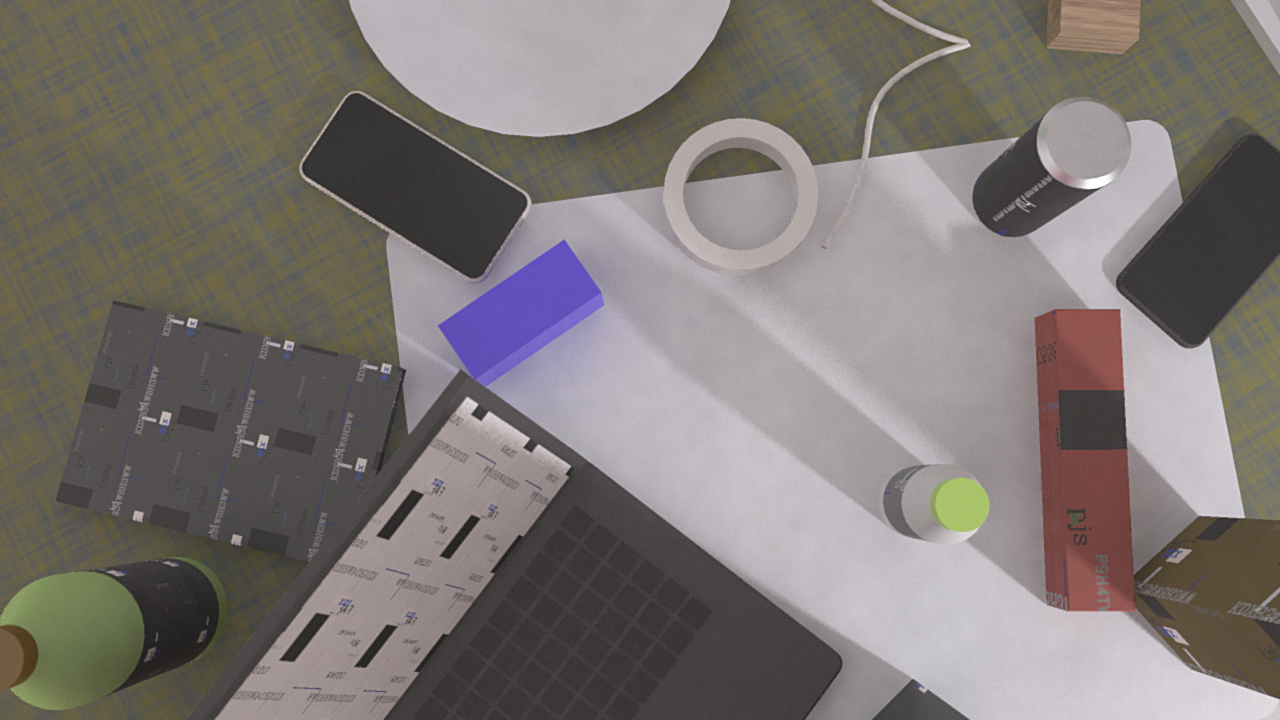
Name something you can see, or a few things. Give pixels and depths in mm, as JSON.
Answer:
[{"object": "can", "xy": [1052, 167], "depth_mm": 630}]

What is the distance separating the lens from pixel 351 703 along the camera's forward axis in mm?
656

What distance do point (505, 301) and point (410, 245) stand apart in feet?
0.310

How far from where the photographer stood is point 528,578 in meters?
0.724

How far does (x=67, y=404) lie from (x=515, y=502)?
0.318 metres

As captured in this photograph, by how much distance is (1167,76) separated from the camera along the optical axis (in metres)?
0.772

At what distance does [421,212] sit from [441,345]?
90mm

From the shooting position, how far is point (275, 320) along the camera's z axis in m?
0.756

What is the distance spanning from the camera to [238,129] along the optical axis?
770mm

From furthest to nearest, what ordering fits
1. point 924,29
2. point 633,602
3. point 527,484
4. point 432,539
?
point 924,29, point 633,602, point 527,484, point 432,539

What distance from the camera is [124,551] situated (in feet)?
2.425

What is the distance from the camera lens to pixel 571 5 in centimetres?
77.5

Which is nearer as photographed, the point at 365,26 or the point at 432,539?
the point at 432,539

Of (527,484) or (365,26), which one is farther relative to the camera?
(365,26)

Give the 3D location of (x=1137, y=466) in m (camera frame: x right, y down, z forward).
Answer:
(0.327, 0.070, 0.743)

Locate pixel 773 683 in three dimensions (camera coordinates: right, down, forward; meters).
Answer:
(0.085, 0.205, 0.717)

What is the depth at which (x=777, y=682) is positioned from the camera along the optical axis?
0.717 m

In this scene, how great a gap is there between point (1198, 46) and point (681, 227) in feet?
1.248
